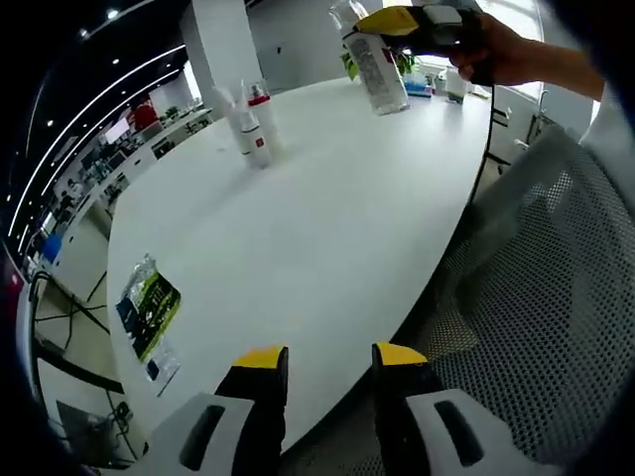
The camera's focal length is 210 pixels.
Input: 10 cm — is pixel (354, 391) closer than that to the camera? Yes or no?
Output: No
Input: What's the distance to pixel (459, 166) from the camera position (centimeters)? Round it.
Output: 29
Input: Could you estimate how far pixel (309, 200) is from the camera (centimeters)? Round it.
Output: 28
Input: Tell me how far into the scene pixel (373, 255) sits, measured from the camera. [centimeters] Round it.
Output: 21
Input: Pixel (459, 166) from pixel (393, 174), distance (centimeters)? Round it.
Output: 14
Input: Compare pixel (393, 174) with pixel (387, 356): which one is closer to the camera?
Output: pixel (387, 356)
